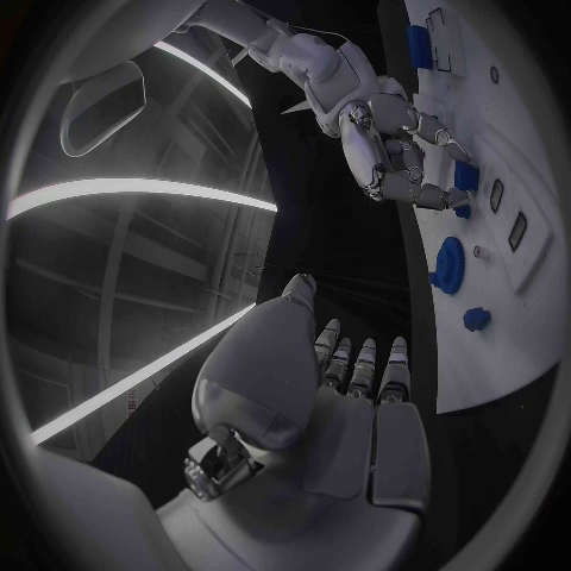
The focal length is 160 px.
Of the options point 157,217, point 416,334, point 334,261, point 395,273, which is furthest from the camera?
point 157,217

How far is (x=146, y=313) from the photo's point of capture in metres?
1.66

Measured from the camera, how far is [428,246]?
6.67 inches

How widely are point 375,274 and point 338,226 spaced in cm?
45.2

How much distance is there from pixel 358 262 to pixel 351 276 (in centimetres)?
10.4

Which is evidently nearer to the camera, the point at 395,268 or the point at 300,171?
the point at 395,268

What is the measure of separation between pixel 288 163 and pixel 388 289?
1101mm

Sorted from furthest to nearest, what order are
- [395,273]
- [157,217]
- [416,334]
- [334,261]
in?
[157,217], [334,261], [395,273], [416,334]

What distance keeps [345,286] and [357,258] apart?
19.7 cm

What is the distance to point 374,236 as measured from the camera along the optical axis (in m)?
1.08

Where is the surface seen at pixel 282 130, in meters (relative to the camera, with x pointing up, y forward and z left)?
(0.954, 1.031, 0.043)

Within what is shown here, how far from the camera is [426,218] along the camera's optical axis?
0.17 m

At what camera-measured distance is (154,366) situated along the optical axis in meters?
1.06

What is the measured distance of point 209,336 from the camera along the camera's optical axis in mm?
1472

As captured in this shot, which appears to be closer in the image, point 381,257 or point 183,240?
point 381,257

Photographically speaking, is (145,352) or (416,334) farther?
(145,352)

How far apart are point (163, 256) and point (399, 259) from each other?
231.2 centimetres

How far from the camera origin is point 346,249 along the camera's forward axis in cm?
115.6

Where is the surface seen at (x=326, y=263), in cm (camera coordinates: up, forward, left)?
(13.6, 119.9, -28.7)

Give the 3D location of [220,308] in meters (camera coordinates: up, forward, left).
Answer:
(-0.256, 2.196, 0.959)

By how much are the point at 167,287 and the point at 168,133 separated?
1723 mm

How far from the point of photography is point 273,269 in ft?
4.61

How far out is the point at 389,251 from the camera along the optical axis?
3.242 feet
